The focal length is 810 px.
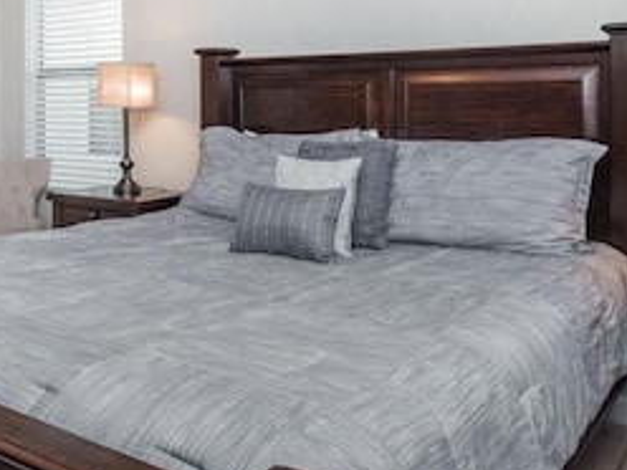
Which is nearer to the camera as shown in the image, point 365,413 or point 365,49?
point 365,413

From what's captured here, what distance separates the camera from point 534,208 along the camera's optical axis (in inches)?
107

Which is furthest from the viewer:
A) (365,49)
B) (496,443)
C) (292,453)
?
(365,49)

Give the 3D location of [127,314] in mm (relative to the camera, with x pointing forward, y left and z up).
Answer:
(1845, 424, -179)

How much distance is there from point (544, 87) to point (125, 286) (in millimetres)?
1861

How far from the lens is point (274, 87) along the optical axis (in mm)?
3819

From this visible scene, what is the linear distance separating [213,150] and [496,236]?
137 centimetres

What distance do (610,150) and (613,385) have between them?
1006 millimetres

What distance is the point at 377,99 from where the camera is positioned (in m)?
3.50

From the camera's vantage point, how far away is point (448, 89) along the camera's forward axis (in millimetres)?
3328

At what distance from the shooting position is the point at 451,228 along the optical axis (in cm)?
281

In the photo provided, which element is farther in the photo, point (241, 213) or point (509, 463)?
point (241, 213)

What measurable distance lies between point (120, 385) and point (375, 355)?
485 mm

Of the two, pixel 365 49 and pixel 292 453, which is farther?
pixel 365 49

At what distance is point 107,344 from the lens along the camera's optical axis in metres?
1.61

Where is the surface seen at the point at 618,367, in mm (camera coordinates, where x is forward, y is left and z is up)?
(2449, -879, -378)

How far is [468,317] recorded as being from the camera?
6.17ft

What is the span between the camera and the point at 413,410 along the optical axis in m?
1.37

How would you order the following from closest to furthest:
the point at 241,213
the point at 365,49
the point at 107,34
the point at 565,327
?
the point at 565,327
the point at 241,213
the point at 365,49
the point at 107,34

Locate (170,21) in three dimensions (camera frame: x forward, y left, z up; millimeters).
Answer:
(4378, 792, 1184)

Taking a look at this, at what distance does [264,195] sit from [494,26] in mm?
1345

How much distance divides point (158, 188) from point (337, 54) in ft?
4.55

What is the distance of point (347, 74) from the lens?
11.8 ft
